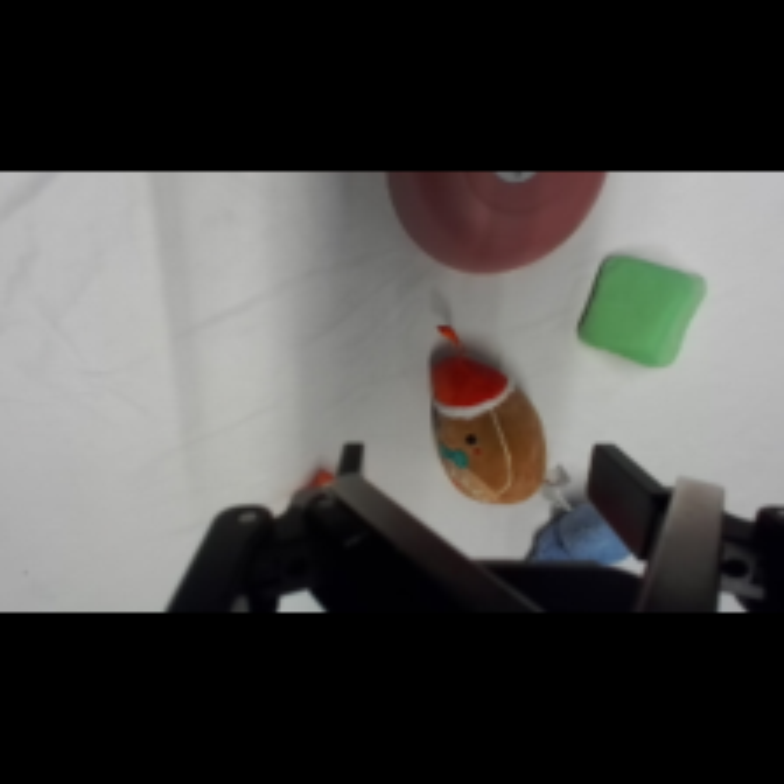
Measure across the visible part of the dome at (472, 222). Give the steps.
Actual size ~ 13.6 cm
Edges: (400, 222), (579, 222)
Size in the image = 579 - 400 = 179 px
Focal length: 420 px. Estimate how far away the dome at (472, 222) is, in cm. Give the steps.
Depth = focal length * actual size / size in the image = 420 * 13.6 / 179 = 31.9 cm
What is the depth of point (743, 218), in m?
0.370
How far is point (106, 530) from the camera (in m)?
0.426
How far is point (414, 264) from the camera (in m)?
0.363
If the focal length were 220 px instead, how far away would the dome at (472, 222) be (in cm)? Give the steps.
Depth = focal length * actual size / size in the image = 220 * 13.6 / 179 = 16.7 cm
